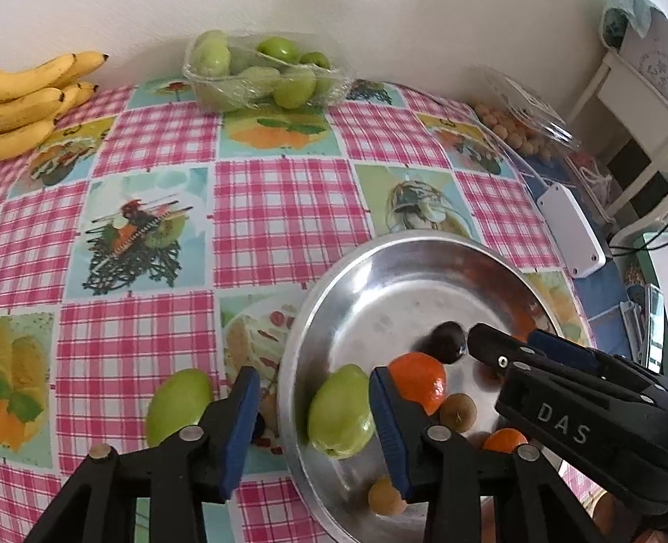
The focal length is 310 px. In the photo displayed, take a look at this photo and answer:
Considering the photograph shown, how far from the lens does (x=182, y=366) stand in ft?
0.544

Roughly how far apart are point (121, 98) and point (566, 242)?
1.888 feet

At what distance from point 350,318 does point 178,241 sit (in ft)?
0.441

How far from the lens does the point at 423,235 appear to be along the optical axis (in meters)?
0.214

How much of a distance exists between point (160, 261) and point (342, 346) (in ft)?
0.454

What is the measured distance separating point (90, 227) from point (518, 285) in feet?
1.146

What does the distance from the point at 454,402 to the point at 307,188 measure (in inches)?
7.74

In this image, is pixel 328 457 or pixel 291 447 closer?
pixel 291 447

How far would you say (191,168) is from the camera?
23.9 cm

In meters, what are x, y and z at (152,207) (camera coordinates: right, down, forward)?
(-0.142, -0.054, 0.214)

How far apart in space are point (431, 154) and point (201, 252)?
0.258 m

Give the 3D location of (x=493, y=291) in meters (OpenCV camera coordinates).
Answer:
(0.132, 0.015, 0.233)

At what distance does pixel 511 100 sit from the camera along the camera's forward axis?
13.31 inches

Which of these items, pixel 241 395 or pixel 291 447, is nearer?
pixel 241 395

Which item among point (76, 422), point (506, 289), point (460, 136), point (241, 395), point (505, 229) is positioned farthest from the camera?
point (460, 136)

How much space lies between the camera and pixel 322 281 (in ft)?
0.586

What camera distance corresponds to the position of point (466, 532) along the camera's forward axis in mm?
40

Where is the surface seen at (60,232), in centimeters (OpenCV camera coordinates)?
(-22.5, -3.9, 18.4)

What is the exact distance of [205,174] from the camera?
240 millimetres

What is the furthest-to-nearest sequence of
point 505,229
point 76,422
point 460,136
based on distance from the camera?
point 460,136 > point 505,229 > point 76,422

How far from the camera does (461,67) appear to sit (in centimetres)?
38.8

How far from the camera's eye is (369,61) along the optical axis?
37.3 cm

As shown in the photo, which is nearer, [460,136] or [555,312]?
[555,312]
